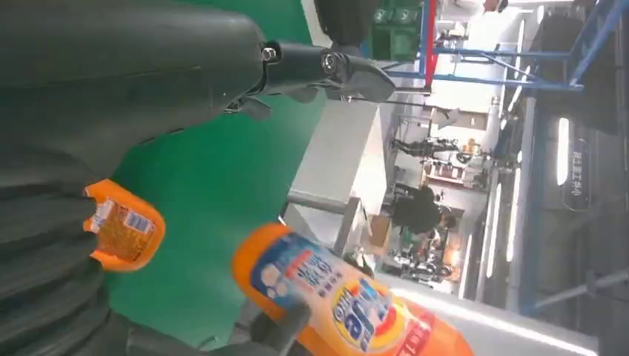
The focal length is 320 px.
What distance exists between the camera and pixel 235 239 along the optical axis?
1.969ft

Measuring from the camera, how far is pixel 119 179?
35.4 cm

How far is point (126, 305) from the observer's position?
1.275 ft
